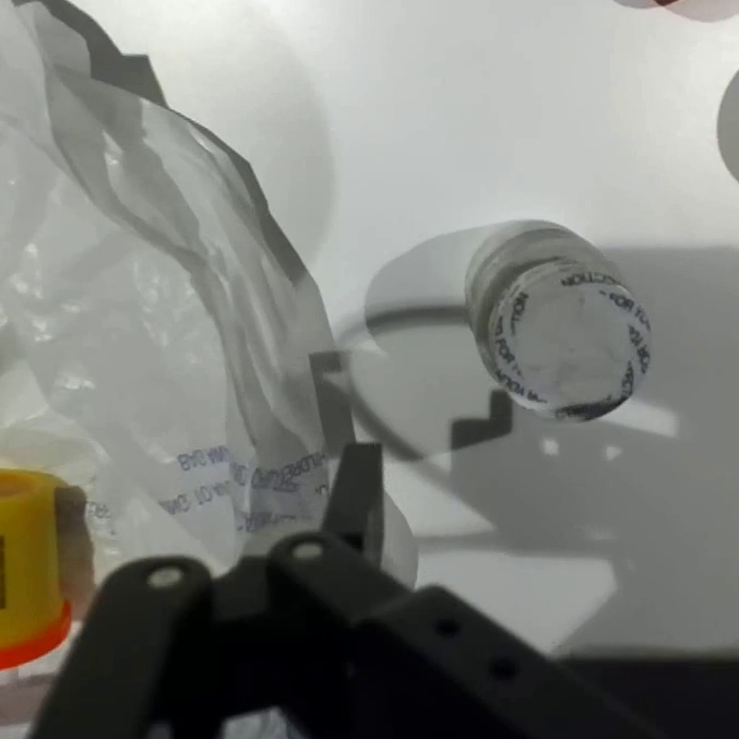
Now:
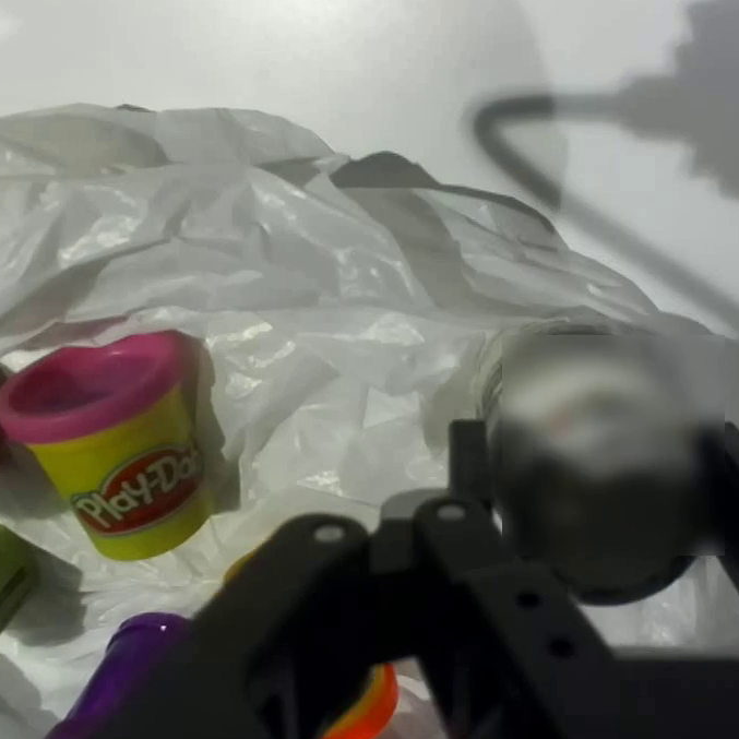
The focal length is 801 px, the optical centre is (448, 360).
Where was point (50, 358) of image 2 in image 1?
out of view
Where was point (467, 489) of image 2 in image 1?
on the gripper
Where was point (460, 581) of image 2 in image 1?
on the gripper
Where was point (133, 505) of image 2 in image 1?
out of view
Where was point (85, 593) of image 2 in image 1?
out of view
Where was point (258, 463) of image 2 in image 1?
out of view
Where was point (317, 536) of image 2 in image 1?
on the gripper
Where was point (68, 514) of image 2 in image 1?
out of view
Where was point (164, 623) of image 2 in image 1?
out of view
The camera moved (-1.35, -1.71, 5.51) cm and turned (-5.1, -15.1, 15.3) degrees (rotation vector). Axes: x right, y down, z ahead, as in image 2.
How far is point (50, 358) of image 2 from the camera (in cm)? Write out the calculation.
Same point in image 1: out of view, so can't triangulate
Depth ≈ 23.7 cm
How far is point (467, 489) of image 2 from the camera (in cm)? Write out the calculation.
Same point in image 1: it moves with the camera, so can't triangulate
Depth ≈ 13.6 cm
